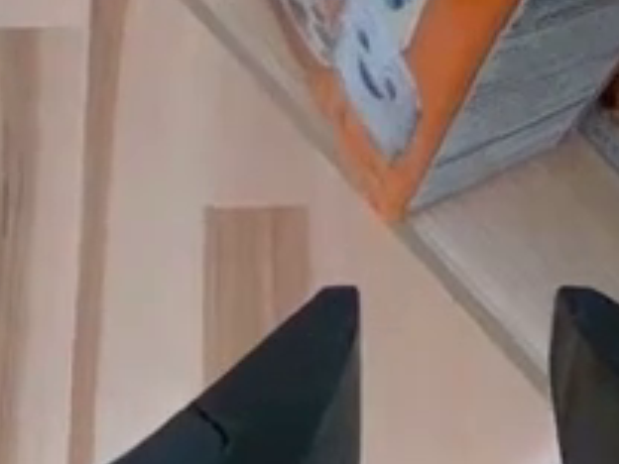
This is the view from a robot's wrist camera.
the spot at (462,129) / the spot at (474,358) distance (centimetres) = 19.5
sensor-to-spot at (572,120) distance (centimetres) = 18.9
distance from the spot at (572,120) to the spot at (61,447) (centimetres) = 21.4
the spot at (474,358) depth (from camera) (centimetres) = 34.3
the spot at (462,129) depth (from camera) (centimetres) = 16.1
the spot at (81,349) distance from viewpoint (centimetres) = 33.7
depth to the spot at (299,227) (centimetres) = 35.3
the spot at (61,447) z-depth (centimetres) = 32.8
